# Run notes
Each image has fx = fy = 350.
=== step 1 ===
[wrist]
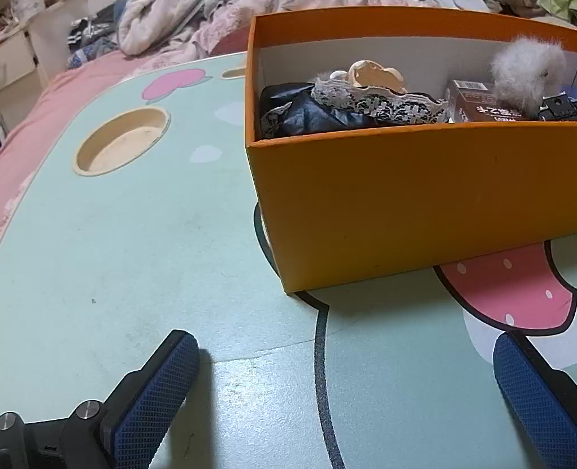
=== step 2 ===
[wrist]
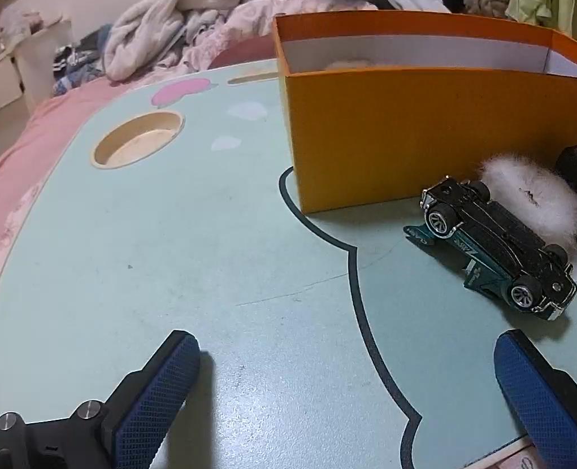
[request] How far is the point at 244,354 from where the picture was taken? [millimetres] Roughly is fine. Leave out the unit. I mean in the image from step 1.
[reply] 117
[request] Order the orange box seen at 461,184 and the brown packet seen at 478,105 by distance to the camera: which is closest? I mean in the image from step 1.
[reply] orange box
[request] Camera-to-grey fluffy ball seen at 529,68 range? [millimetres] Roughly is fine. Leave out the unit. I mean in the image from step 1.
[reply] 141
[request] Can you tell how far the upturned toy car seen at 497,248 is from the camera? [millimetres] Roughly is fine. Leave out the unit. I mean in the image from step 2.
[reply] 102
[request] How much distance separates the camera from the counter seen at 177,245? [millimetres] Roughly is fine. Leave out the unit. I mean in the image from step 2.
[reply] 159
